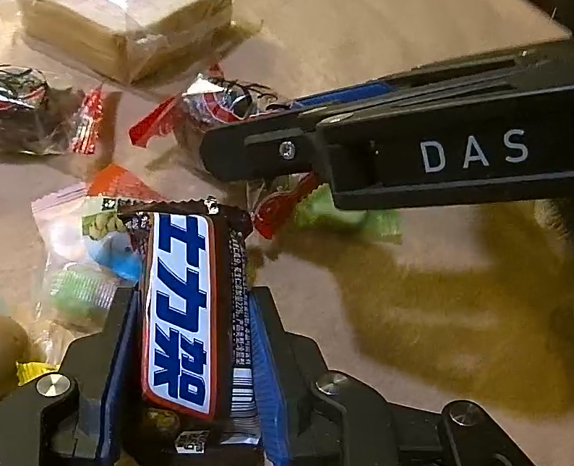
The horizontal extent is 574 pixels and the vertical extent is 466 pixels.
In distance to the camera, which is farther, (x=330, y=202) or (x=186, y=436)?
(x=330, y=202)

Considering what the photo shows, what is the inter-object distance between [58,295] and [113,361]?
5.6 centimetres

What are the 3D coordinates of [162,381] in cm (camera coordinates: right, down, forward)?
(-2.6, 3.3, 9.1)

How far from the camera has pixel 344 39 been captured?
0.813ft

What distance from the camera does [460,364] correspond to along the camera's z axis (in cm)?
14.4

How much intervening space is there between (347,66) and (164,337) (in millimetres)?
185

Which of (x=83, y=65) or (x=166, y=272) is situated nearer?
(x=166, y=272)

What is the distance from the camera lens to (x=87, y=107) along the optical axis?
16.6 centimetres

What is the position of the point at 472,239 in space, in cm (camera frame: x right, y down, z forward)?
(7.9, 0.4, 17.7)

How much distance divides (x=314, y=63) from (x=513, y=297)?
15.3cm

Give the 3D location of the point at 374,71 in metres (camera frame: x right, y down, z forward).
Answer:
(0.051, -0.087, 0.233)

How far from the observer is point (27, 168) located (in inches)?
6.16

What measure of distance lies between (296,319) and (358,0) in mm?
243

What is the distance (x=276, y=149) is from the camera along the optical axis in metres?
0.118

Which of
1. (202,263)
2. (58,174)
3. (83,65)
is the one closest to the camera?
(202,263)

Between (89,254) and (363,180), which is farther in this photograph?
(89,254)

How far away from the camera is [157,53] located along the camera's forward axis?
187mm

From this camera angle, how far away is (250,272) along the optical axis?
5.92 inches

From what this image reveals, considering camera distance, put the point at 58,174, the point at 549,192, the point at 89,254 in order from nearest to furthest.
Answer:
the point at 549,192 < the point at 89,254 < the point at 58,174

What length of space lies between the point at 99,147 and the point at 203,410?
124mm

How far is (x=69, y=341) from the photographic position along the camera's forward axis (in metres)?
0.124

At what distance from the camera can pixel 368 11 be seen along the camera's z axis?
0.276 meters

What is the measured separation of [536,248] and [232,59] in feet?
0.579
